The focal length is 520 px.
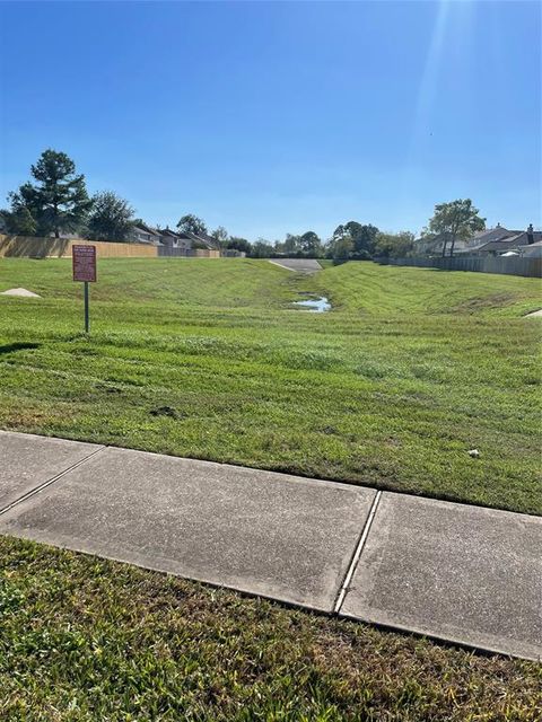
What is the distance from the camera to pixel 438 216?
7875 cm

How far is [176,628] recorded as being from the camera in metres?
2.20

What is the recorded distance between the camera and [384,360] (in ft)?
24.7

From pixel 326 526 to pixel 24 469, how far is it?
2135 mm

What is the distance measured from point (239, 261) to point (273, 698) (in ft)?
237

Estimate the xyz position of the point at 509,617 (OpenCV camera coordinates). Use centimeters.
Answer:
(105, 113, 229)

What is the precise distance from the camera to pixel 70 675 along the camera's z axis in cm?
197

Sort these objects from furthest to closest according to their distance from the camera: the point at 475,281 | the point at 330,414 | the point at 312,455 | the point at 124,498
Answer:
the point at 475,281 → the point at 330,414 → the point at 312,455 → the point at 124,498

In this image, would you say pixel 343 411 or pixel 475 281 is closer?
pixel 343 411

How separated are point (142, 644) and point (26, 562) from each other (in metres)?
0.86

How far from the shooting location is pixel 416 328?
34.9 feet

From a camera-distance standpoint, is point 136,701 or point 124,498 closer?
point 136,701

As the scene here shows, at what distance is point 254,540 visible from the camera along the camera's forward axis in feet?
9.22

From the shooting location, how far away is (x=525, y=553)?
109 inches

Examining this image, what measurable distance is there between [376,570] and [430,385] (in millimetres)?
4064

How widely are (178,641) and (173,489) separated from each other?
4.27 ft

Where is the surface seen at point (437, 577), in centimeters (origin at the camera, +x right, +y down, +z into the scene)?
(81, 105, 254)

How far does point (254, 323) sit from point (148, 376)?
5.33 m

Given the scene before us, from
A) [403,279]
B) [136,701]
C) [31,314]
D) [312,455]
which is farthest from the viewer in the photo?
[403,279]

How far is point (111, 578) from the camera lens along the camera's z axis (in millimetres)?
2494

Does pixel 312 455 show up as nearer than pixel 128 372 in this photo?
Yes

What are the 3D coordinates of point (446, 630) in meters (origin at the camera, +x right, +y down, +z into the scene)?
(0.75, 1.15, 2.22)

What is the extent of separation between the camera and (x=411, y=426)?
4715mm
